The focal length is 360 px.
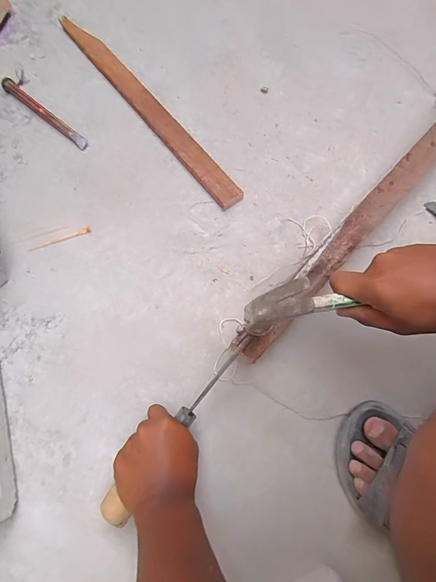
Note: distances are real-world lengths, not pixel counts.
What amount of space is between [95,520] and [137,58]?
2.263 ft

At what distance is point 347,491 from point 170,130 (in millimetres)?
557

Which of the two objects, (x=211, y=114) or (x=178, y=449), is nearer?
(x=178, y=449)

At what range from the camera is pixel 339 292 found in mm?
333

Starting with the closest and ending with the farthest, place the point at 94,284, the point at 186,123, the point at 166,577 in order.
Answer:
the point at 166,577
the point at 94,284
the point at 186,123

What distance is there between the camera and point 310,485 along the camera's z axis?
423 millimetres

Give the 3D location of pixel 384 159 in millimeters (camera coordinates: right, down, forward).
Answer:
(257, -202, 559)

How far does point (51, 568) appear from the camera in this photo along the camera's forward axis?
40.0cm

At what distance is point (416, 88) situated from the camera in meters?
0.593

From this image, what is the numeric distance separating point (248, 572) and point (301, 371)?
22.4 cm

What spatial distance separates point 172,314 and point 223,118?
0.334 m

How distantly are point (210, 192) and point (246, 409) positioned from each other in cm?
31.3

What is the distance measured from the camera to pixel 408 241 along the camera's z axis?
20.16 inches

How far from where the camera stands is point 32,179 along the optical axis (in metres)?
0.556

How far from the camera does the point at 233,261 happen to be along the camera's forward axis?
0.516 meters

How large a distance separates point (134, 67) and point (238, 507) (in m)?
0.678

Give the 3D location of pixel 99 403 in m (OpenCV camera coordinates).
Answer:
(-0.152, 0.143, 0.456)

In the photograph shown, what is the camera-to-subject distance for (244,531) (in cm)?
38.8

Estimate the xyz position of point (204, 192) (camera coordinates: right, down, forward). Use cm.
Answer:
(-2.0, -14.9, 54.8)

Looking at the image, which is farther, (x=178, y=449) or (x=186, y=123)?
(x=186, y=123)

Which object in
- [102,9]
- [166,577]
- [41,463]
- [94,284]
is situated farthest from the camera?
[102,9]

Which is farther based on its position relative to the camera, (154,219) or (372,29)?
(372,29)

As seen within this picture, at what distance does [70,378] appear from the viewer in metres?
0.465
